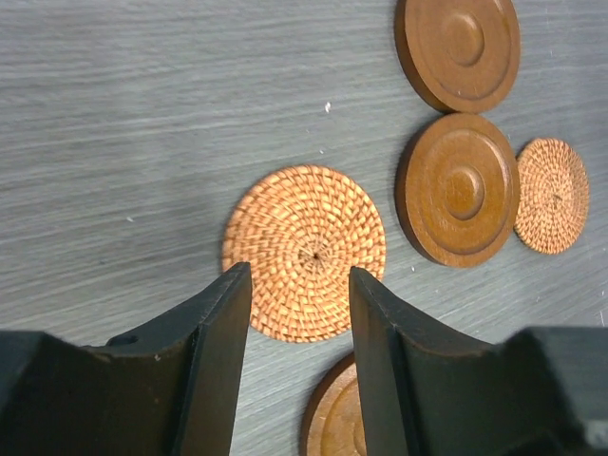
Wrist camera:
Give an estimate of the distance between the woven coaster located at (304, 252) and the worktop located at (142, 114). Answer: 0.114 m
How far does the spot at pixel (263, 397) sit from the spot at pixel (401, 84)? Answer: 0.220 m
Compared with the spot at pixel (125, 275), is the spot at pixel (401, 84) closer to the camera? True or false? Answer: False
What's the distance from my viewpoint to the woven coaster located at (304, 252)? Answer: 0.222 m
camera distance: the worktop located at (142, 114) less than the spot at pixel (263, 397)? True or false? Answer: True
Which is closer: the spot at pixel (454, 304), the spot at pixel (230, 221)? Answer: The spot at pixel (230, 221)
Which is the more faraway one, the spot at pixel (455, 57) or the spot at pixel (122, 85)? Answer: The spot at pixel (455, 57)
